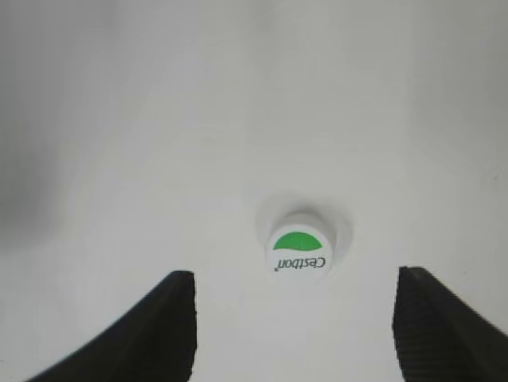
### distance gripper fingertips→the cap seen at x=300, y=250? Report lengths in mm.
62

